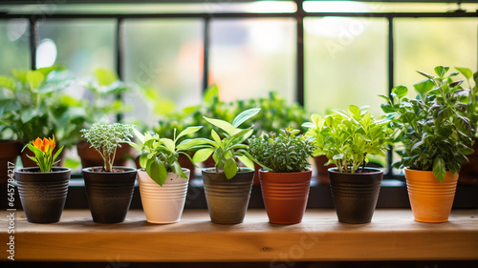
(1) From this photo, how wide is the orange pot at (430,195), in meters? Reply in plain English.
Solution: I'd say 0.10 m.
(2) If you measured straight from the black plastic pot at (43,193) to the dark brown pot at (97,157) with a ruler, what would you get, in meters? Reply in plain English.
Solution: Approximately 0.18 m.
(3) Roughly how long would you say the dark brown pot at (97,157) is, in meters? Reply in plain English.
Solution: It's about 0.12 m long.
